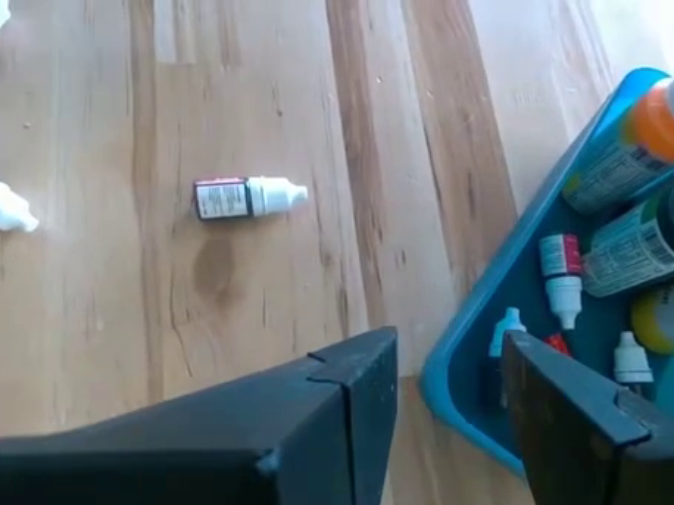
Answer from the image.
Can you confirm the bottle at [664, 130] lies to the right of the end effector?
yes
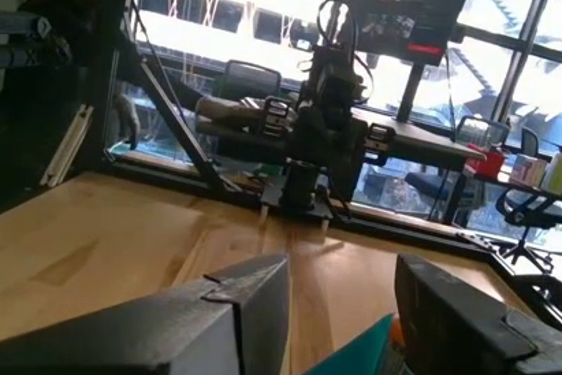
Can you confirm the bottle at [390, 363] lies to the right of the end effector?
yes
